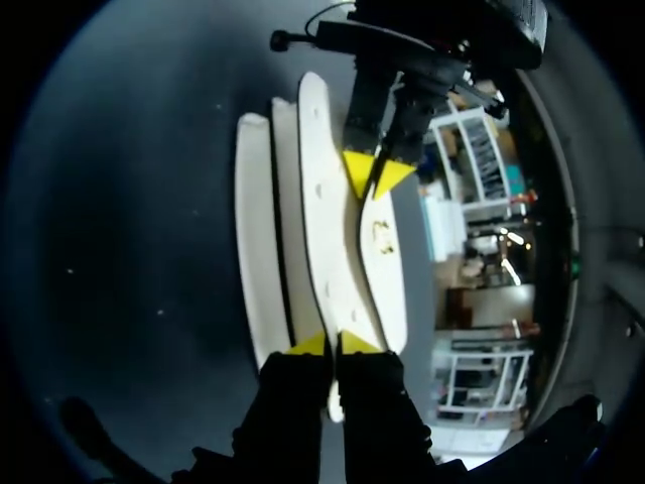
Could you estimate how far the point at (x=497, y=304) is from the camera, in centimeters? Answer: Looks like 332.7 centimeters.
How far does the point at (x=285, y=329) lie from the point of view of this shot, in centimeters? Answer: Somewhere near 13.1 centimeters.
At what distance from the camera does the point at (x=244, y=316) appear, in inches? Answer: About 4.8 inches from the camera.
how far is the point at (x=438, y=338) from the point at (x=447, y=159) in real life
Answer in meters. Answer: They're about 2.623 meters apart.
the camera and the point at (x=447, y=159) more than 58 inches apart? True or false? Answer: True
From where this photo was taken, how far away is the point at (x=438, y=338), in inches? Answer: The depth is 114.0 inches.
